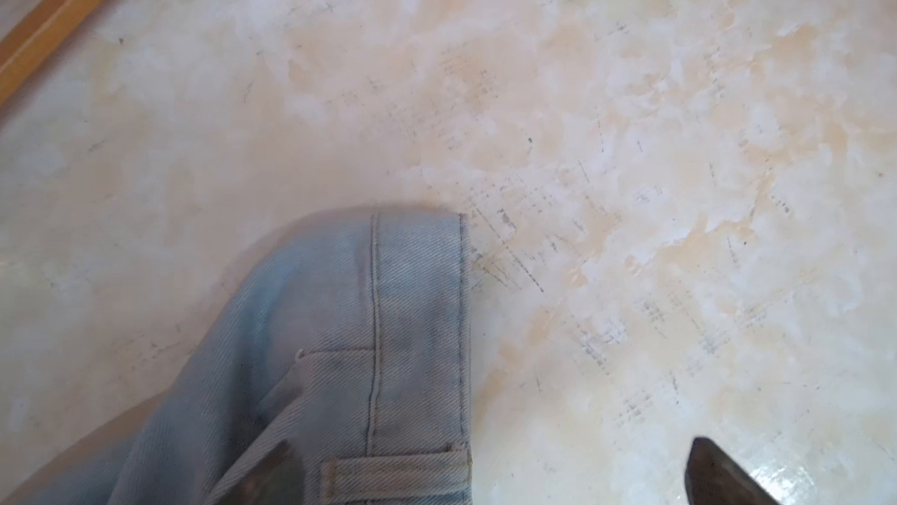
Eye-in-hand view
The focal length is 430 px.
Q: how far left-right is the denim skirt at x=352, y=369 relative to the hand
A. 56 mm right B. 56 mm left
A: B
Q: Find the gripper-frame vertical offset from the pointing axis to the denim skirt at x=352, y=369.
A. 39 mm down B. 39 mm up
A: A
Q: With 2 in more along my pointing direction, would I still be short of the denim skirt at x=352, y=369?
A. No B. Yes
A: B
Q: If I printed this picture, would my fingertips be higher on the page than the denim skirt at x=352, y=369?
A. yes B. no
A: B
